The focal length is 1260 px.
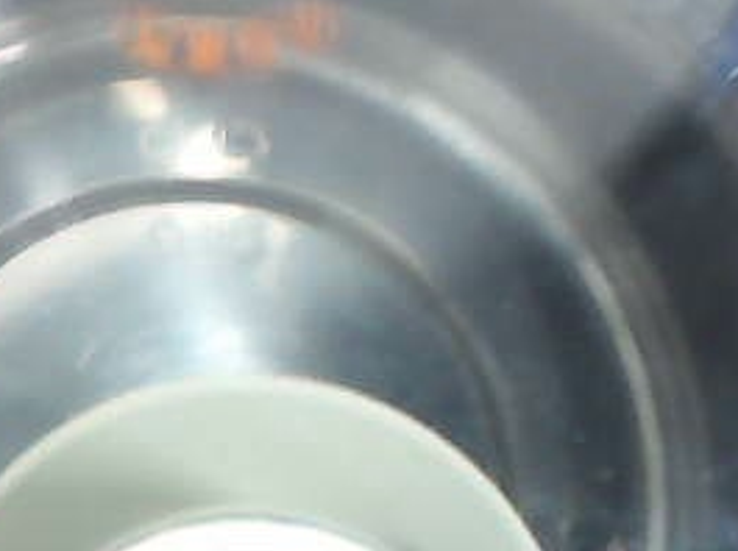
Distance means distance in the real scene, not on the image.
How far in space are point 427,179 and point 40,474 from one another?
0.153 metres

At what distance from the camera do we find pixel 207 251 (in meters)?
0.266

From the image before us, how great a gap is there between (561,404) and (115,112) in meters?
0.107

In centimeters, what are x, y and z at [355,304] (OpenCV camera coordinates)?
(-0.3, 0.6, 26.8)

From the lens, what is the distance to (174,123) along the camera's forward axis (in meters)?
0.252

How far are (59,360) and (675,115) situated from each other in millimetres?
132

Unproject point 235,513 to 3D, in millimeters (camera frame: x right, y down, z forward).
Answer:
(-10, 18, 95)

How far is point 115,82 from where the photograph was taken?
0.785ft

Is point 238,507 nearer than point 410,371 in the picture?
Yes

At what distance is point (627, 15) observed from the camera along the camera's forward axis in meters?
0.190

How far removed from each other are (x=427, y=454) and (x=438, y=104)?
5.29 inches

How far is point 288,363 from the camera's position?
0.265 metres

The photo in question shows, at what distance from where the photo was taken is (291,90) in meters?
0.249

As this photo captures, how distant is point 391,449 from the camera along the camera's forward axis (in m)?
0.122

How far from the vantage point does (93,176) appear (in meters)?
0.257

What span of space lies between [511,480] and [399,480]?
14.9cm

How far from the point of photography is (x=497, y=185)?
255 millimetres

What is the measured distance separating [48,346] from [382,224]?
75 millimetres

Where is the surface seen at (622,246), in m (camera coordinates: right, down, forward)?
(0.048, -0.005, 0.245)
